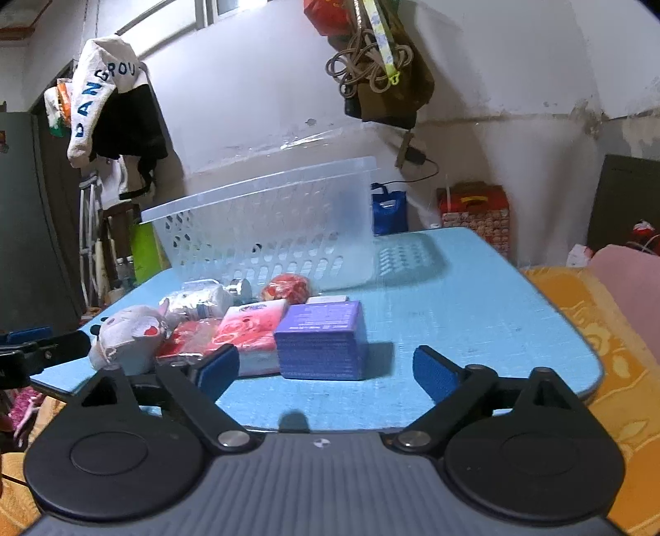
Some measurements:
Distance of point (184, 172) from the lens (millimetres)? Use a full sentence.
Point (184, 172) sits 1216 millimetres from the camera.
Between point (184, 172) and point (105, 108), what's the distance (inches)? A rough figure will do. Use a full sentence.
In the real scene, point (184, 172) and point (105, 108) are separated by 19 inches, point to point.
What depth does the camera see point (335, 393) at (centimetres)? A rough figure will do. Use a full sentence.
Point (335, 393) is at a depth of 18 centimetres.
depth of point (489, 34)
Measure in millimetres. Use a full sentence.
From the lens, point (489, 34) is about 746 millimetres away.
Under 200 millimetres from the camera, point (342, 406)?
yep
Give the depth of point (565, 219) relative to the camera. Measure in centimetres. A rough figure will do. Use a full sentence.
The camera is separated from point (565, 219) by 92 centimetres.
